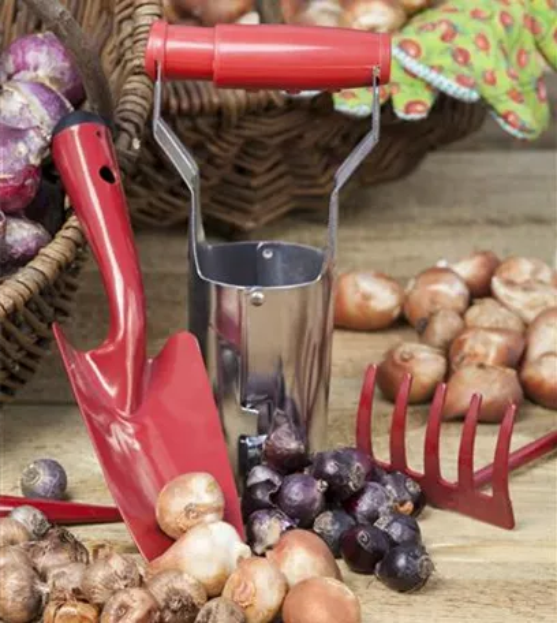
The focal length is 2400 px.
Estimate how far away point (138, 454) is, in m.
1.221
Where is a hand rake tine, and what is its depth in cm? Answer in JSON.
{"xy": [468, 444], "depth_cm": 124.5}
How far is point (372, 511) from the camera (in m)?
1.211
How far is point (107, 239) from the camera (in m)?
1.254
